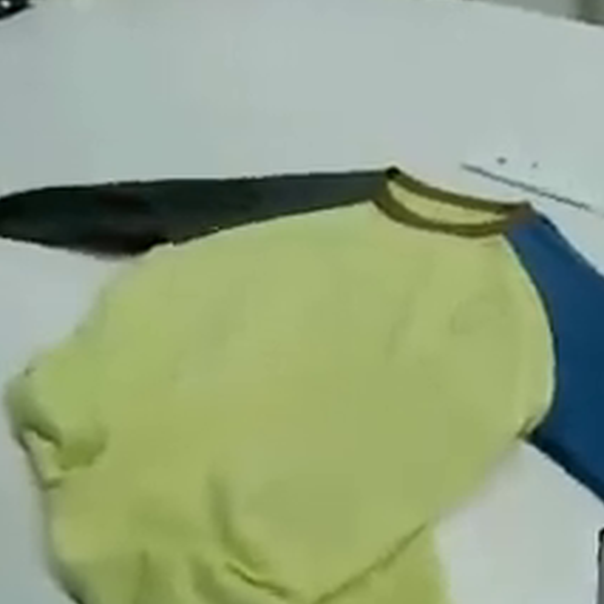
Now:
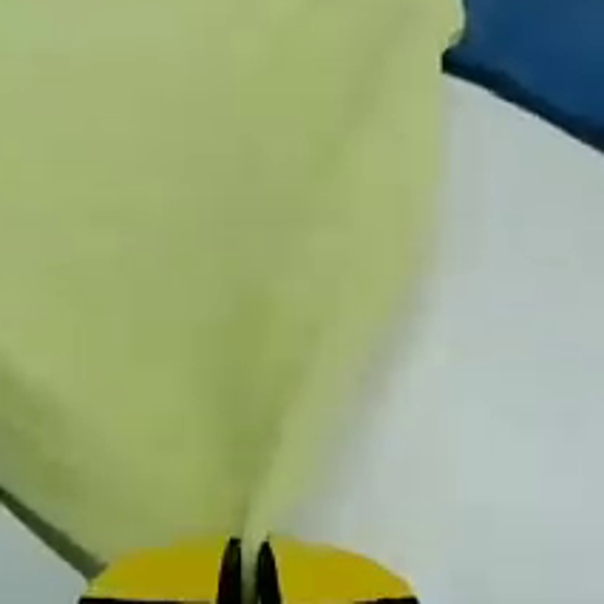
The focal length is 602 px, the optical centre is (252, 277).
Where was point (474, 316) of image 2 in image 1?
out of view
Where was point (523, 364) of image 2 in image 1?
out of view
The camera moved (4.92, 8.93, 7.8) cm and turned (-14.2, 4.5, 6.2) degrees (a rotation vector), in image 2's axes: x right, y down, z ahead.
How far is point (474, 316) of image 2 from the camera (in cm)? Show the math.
In image 1: out of view, so can't triangulate
Depth by eye ≈ 17.0 cm
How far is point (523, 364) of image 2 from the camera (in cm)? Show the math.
In image 1: out of view, so can't triangulate
Depth by eye ≈ 15.8 cm
